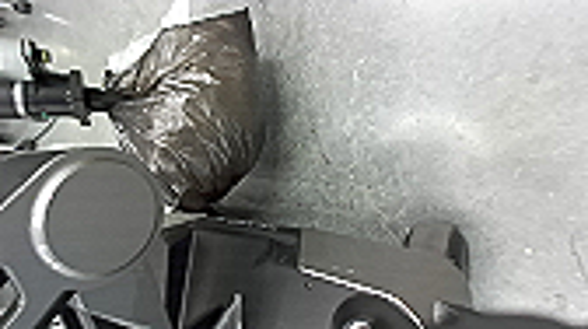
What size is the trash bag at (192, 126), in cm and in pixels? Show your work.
Actual span ≈ 29.2 cm
Edge pixels: (171, 30), (209, 201)
Span in the image = √((209 - 171)² + (201 - 30)²) = 175 px
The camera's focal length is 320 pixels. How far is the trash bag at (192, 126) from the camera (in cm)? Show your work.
Depth = focal length × actual span / span in the image = 320 × 29.2 / 175 = 53.4 cm
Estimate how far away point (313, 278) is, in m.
0.371
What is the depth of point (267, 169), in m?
0.736
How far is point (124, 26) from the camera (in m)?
1.064
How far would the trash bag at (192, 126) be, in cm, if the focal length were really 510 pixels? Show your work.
Depth = focal length × actual span / span in the image = 510 × 29.2 / 175 = 85.1 cm
